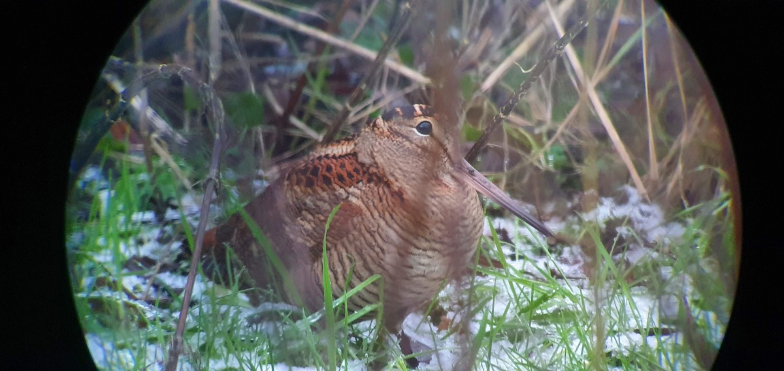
How far from the camera would you say the spot at pixel <80, 219> is (inches)?

19.1 in

How far do you reckon the spot at pixel <80, 219> is from the eurasian woodcock at <372, 217> (inches)?

7.1 in

How far into the scene is the eurasian woodcock, counting from the camera (inches)?

19.2 in

Checking: how far is the spot at pixel <290, 55> from my camera right now (inches)?

18.9 in

I'd like the distance from the camera to the spot at pixel <345, 164>. In inches, please.

19.7 in

Work out how far the spot at pixel <486, 14> is from the camera's viewpoint. In inches, please.

18.2 in

